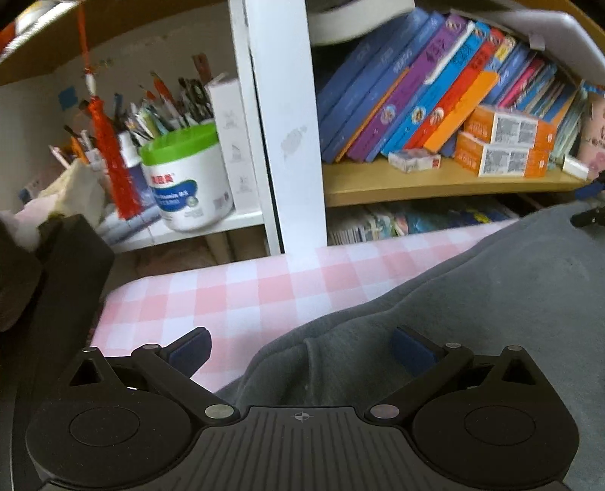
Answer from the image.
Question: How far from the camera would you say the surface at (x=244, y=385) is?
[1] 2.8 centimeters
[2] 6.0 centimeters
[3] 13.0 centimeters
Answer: [3]

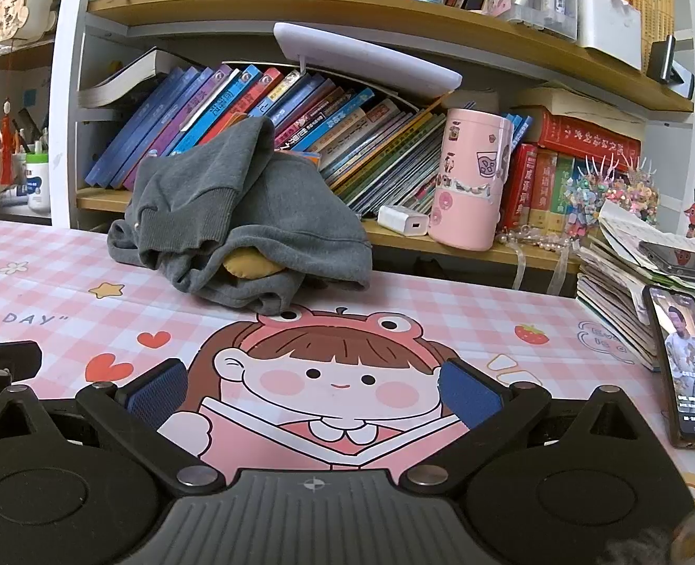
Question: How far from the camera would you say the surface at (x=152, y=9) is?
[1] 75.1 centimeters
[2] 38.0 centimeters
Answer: [2]

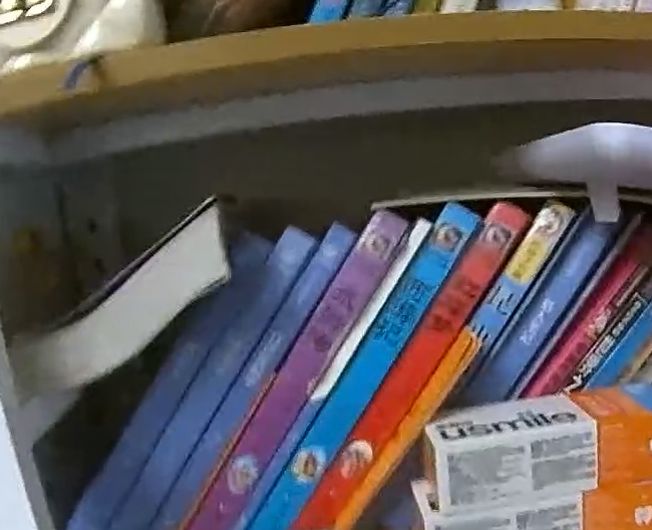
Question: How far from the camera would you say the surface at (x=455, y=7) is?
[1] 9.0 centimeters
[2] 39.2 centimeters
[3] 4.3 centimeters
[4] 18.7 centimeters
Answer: [2]

